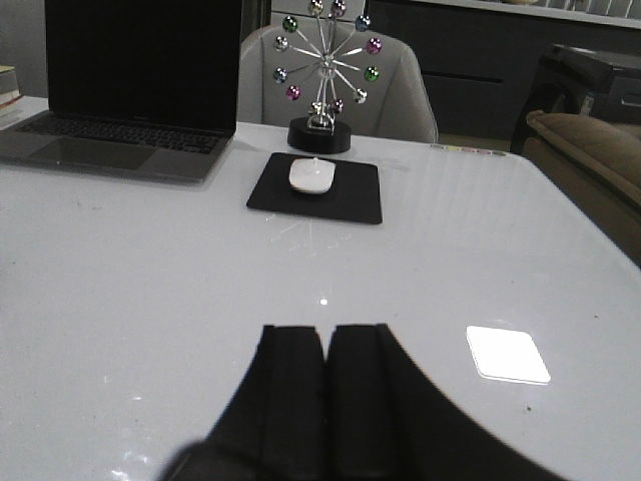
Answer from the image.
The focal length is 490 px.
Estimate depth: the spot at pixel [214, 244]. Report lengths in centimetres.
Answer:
About 49.7 centimetres.
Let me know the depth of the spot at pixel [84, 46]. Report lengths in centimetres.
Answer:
75.7 centimetres or so.
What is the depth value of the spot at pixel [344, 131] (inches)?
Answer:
Roughly 31.1 inches from the viewpoint.
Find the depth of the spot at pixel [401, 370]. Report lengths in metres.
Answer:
Roughly 0.094 metres from the viewpoint.
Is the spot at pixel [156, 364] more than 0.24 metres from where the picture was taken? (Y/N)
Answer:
Y
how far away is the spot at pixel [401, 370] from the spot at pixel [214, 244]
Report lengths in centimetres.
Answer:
42.1 centimetres or so.
